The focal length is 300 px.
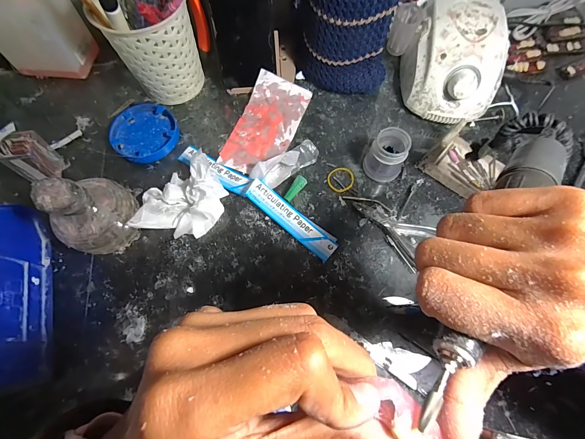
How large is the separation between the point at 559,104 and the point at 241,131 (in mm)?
433

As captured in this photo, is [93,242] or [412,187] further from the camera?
[412,187]

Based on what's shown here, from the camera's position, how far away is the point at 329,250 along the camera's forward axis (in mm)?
319

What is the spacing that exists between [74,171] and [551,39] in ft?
2.220

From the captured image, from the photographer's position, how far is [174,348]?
91 mm

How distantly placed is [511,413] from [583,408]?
5.6 cm

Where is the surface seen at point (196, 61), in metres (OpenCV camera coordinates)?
(-0.120, -0.197, 0.370)

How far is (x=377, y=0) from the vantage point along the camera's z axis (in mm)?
290

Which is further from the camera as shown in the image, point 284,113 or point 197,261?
point 284,113

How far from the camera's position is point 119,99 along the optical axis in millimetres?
398

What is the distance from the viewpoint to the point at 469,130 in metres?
0.380

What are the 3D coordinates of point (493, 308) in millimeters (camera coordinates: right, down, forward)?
(73, 33, 108)

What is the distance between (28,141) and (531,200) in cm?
42.7

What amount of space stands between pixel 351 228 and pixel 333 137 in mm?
124

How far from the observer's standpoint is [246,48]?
365 millimetres

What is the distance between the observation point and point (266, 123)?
38.1cm

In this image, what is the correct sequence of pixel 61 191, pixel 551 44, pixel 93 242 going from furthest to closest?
pixel 551 44
pixel 93 242
pixel 61 191

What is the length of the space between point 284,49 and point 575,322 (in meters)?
0.440

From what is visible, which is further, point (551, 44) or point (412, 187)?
point (551, 44)

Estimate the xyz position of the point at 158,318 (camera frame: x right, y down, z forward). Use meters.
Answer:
(-0.135, 0.099, 0.297)

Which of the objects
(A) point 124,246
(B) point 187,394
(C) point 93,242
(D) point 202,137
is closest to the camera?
(B) point 187,394

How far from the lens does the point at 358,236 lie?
328 mm

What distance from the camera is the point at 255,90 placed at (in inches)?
15.30
